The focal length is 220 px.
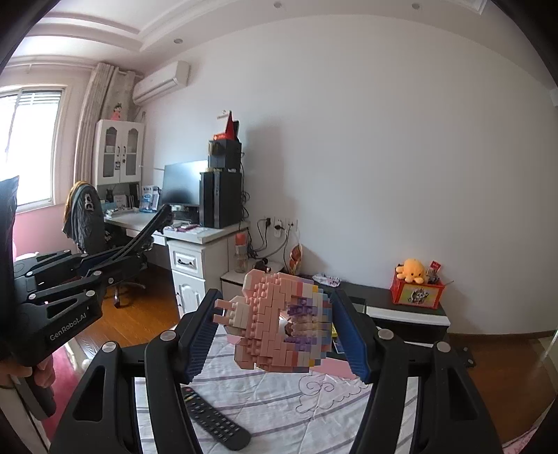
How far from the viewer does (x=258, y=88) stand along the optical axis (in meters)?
1.38

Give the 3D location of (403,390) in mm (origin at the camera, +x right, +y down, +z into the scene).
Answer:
(37, 44, 43)

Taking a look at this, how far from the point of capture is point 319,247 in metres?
1.47

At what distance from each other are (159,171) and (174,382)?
2345mm

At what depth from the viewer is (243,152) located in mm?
1535

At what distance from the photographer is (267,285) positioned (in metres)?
0.10

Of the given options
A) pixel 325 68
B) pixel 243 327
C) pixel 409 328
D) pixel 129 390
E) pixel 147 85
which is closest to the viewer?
pixel 129 390

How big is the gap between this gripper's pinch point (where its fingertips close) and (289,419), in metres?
0.27

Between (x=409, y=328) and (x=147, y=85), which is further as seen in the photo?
(x=147, y=85)

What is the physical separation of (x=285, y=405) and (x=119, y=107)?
2.83m

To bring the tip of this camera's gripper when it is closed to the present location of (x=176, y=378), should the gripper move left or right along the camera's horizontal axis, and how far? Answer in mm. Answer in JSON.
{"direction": "left", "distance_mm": 34}

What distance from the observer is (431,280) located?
1.10m

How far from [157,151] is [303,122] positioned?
1.56m

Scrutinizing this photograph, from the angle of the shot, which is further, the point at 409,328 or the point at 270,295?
the point at 409,328

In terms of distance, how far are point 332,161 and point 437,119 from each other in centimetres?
84.6

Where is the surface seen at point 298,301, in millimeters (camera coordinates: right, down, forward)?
(12, 31, 103)

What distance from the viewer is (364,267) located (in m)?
1.38

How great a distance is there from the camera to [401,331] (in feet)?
3.28

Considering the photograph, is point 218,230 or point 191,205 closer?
point 218,230

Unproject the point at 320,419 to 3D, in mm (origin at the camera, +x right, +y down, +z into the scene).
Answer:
(73, 285, 247)

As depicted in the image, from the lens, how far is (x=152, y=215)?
1.79 metres

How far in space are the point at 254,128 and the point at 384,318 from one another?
1.54 metres

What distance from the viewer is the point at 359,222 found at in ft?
4.38

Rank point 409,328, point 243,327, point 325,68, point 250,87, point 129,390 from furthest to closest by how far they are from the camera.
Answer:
1. point 250,87
2. point 325,68
3. point 409,328
4. point 243,327
5. point 129,390

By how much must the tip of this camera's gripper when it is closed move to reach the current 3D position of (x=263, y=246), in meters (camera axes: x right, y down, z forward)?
(-0.084, 0.014, 1.486)

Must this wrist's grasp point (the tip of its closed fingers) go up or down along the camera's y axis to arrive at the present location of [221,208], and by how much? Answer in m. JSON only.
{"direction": "up", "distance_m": 0.231}

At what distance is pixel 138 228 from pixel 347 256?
60.37 inches
